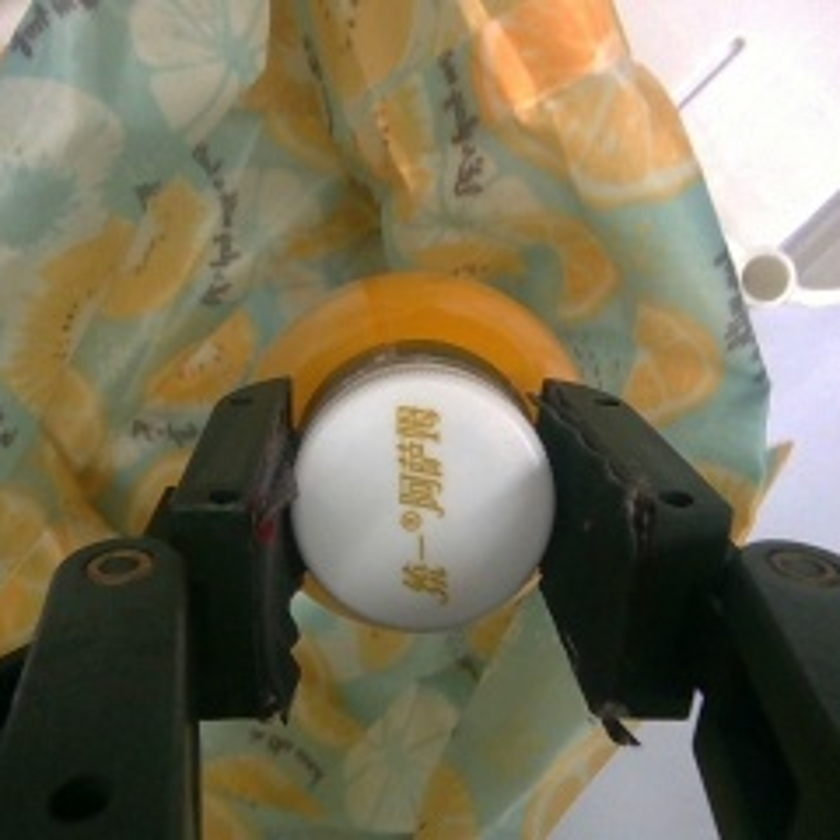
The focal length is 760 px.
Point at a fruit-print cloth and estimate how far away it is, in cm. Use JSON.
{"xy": [106, 176], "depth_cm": 14.3}
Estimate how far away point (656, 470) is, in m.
0.080
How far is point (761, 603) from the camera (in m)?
0.065
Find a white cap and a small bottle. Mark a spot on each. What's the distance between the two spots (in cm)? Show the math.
White cap: at (421, 512), depth ≈ 9.1 cm
Small bottle: at (463, 470), depth ≈ 9.0 cm
Offset across the image ≈ 0.7 cm
Depth offset = 9.1 − 9.0 = 0.1 cm
Straight-line distance = √(offset across the image² + depth offset²) = √(0.7² + 0.1²) = 0.7 cm
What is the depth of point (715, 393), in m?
0.160
